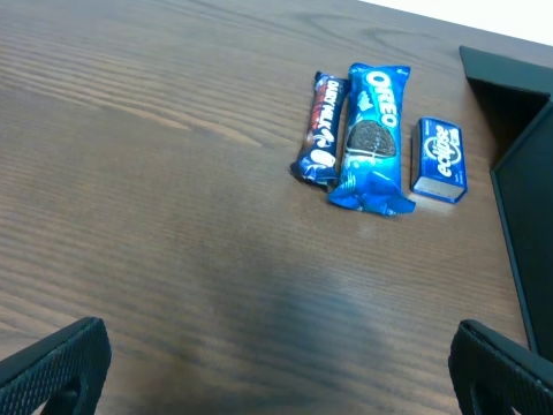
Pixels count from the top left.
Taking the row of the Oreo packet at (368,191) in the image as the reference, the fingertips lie below it.
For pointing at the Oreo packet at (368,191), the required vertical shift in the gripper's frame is down.
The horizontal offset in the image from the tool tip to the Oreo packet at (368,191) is 6 cm to the right.
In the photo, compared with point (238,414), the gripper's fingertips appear higher.
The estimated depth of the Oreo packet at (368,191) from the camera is 26 cm.
